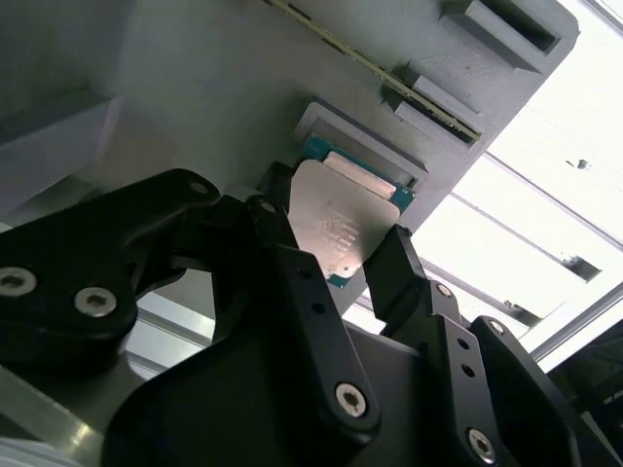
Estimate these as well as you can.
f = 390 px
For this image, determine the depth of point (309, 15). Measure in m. 0.141 metres
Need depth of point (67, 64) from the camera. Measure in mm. 153 millimetres
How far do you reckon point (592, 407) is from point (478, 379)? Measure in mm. 1510 millimetres
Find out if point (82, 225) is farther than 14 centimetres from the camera Nope
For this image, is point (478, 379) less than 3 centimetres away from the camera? Nope
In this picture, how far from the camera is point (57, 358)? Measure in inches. 2.2 inches
